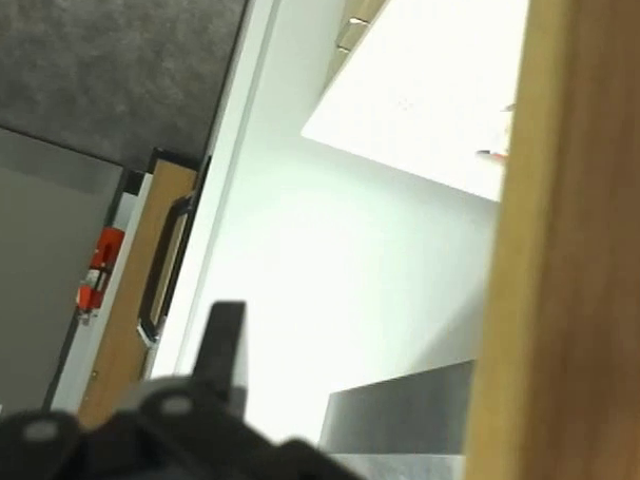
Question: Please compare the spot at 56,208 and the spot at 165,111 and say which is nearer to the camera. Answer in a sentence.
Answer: In the depth comparison of the spot at 56,208 and the spot at 165,111, the closer one is the spot at 165,111.

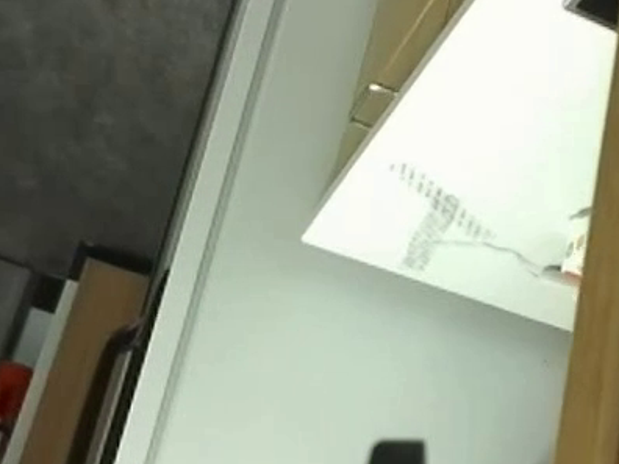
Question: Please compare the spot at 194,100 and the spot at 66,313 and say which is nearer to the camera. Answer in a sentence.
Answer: In the depth comparison of the spot at 194,100 and the spot at 66,313, the closer one is the spot at 194,100.

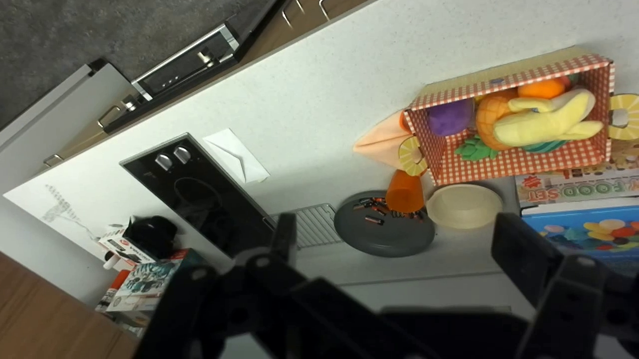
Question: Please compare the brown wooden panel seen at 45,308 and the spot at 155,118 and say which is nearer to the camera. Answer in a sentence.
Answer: In the depth comparison of the brown wooden panel seen at 45,308 and the spot at 155,118, the closer one is the brown wooden panel seen at 45,308.

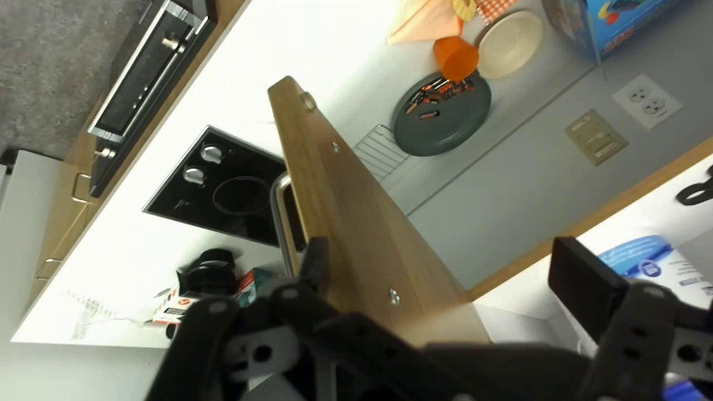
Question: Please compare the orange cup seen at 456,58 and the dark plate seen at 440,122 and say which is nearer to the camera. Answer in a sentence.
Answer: In the depth comparison of the orange cup seen at 456,58 and the dark plate seen at 440,122, the closer one is the orange cup.

